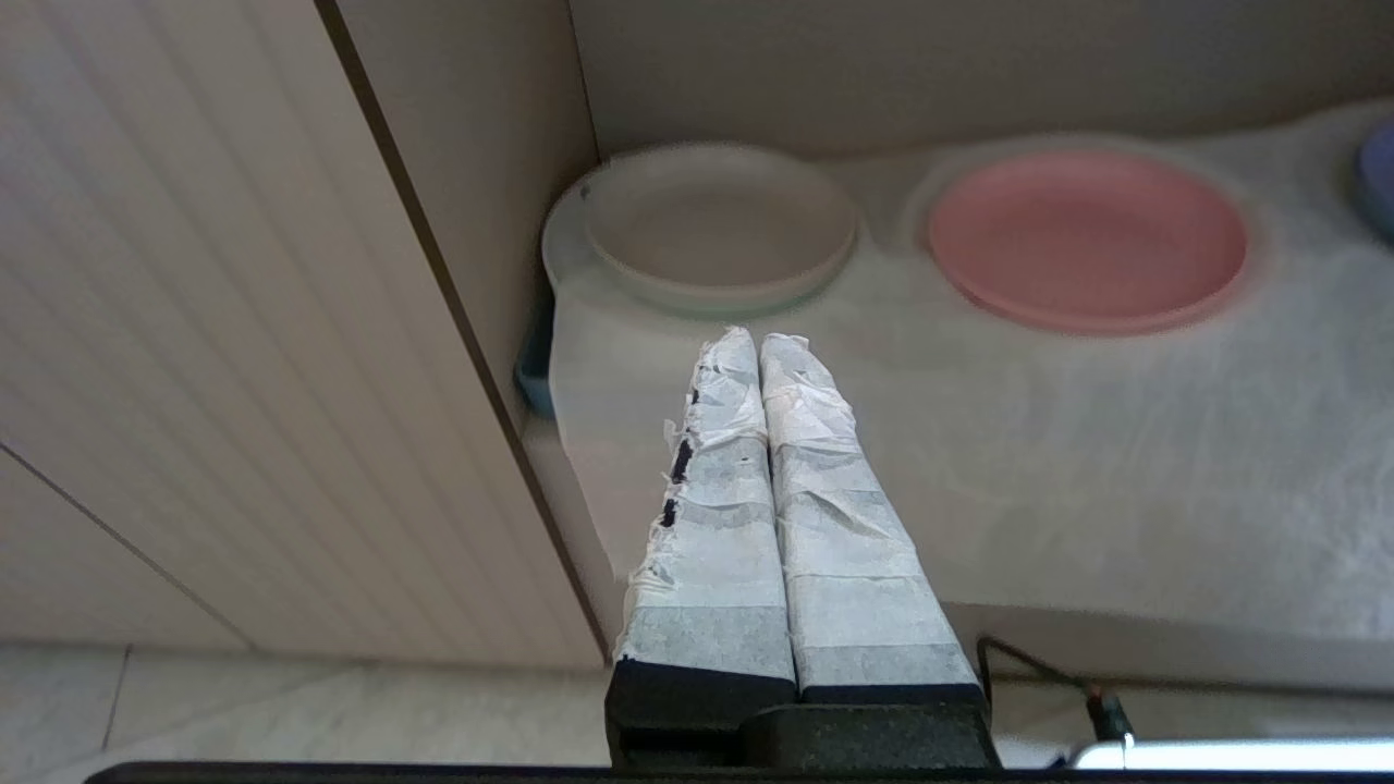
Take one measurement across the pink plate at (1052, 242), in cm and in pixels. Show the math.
Actual size ≈ 19.6 cm
Endpoints: (927, 242), (1247, 242)
Apparent size = 1247 - 927 = 320 px
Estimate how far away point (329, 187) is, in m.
0.31
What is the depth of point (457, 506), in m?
0.51
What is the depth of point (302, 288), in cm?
35.6
